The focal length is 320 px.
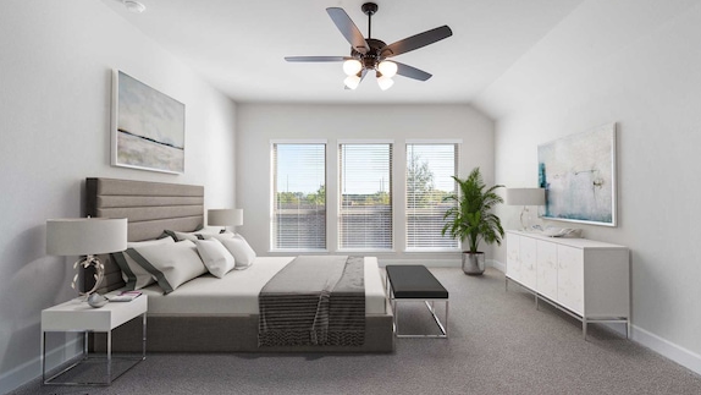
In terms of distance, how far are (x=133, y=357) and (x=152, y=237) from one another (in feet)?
3.81

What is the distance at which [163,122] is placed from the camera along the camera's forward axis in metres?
3.67

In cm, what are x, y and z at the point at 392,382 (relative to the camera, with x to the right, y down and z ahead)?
(29, 127, 218)

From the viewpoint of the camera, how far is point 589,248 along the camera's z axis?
275 cm

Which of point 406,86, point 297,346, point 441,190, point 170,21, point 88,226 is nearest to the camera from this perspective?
point 88,226

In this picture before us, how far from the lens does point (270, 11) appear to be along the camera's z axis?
3.00m

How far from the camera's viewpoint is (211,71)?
4.42 metres

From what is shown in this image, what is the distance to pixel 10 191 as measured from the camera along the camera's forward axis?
2215mm

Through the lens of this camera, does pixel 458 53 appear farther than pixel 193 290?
Yes

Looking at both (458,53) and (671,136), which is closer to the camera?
(671,136)

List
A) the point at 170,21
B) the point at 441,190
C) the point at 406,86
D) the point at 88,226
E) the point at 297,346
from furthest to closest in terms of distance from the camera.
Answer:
1. the point at 441,190
2. the point at 406,86
3. the point at 170,21
4. the point at 297,346
5. the point at 88,226

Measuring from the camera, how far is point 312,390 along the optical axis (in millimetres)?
2111

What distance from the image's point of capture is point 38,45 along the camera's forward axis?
2385 millimetres

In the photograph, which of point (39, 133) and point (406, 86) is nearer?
point (39, 133)

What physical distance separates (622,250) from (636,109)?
124 cm

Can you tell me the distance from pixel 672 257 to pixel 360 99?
441 cm

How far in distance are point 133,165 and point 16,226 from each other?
3.49ft

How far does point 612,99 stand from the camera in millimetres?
3028

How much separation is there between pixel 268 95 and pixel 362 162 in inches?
75.5

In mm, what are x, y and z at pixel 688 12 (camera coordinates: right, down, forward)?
(2467, -1344, 2277)

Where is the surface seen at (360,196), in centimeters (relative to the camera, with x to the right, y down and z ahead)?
(20, -2, 591)

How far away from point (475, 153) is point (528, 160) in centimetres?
122

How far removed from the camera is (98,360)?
2.60 meters
